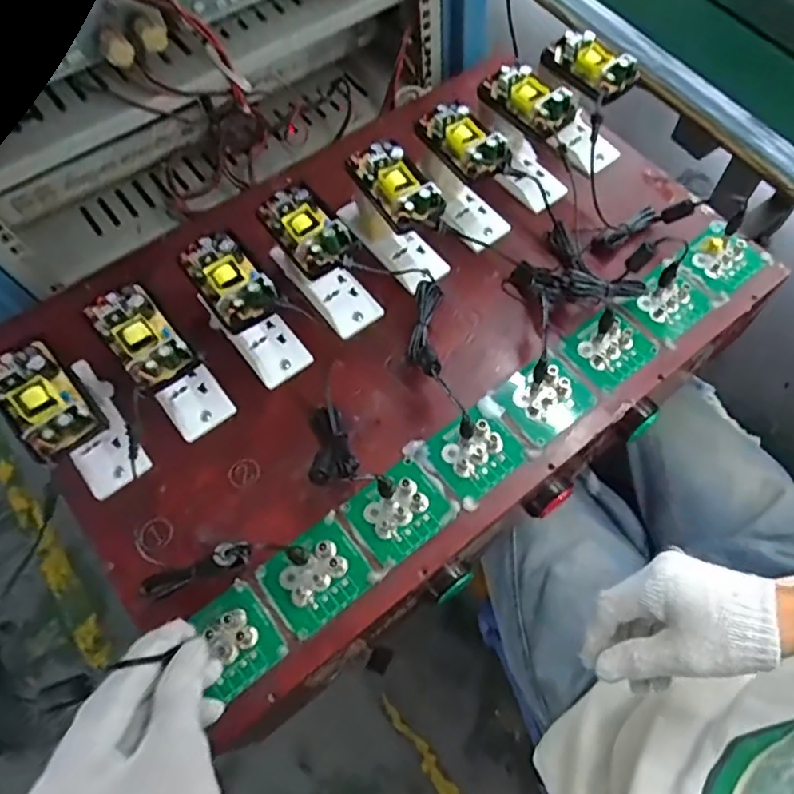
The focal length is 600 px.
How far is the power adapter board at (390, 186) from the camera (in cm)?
48.7
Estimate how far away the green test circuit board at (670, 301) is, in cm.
53.9
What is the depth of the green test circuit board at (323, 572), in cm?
43.5
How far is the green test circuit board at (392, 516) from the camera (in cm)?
45.4
